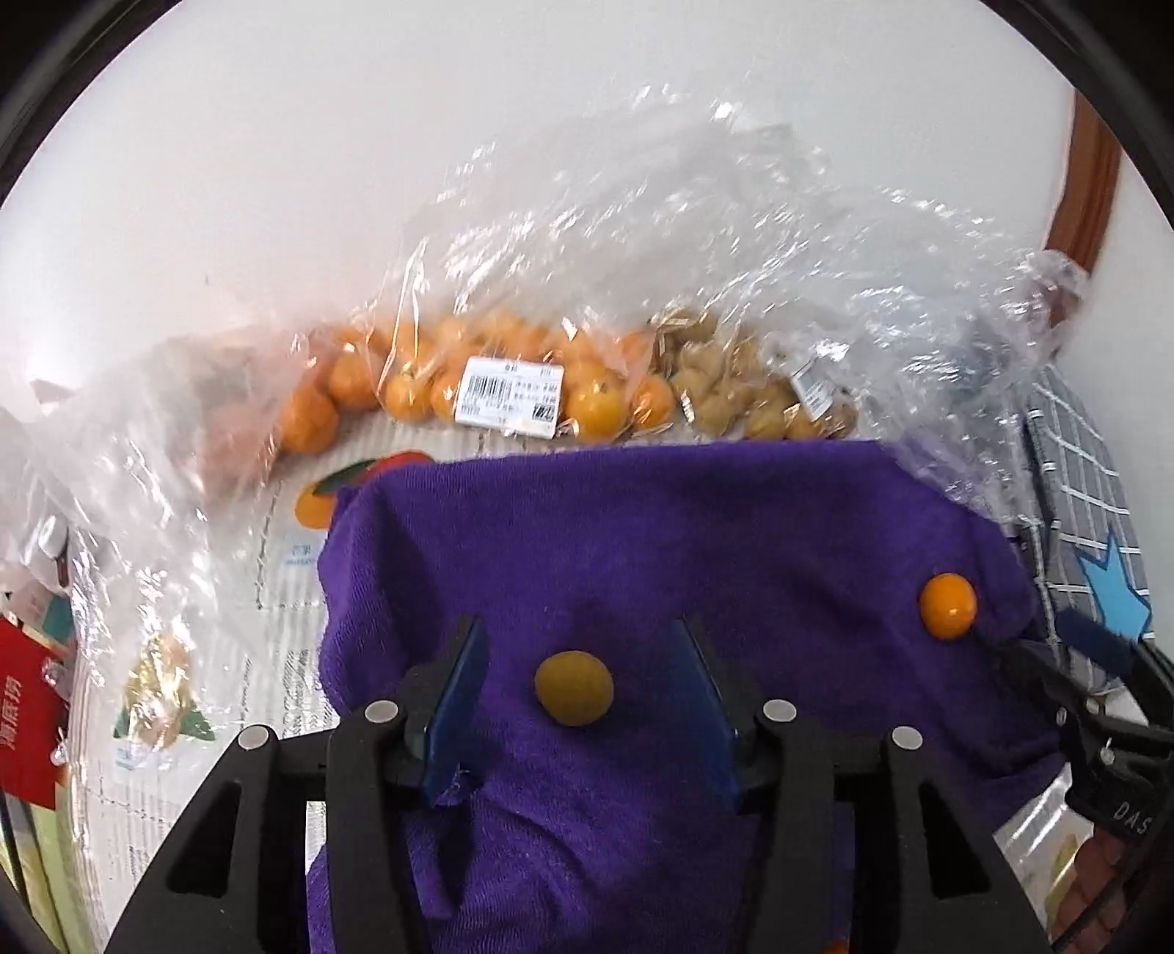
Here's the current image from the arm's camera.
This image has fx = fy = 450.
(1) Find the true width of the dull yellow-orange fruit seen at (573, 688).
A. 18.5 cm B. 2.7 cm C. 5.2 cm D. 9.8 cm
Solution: B
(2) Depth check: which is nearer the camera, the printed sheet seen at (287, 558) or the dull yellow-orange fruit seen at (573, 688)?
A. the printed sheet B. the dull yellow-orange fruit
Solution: B
